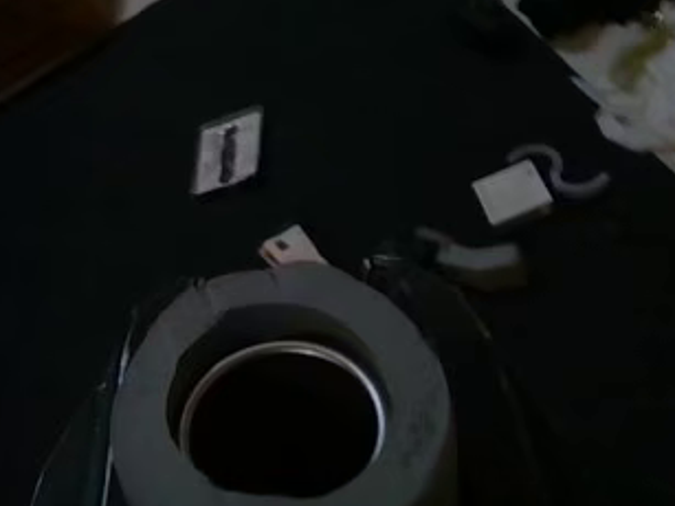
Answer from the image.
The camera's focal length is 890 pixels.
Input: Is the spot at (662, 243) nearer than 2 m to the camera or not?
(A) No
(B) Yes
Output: (B) Yes
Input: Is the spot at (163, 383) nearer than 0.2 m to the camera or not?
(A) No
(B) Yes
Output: (B) Yes
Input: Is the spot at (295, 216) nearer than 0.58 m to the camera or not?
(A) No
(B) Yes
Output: (A) No
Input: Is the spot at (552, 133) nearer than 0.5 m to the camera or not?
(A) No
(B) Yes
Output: (A) No
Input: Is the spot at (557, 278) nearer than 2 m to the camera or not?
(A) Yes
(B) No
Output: (A) Yes
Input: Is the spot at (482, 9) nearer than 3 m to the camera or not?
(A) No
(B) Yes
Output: (B) Yes
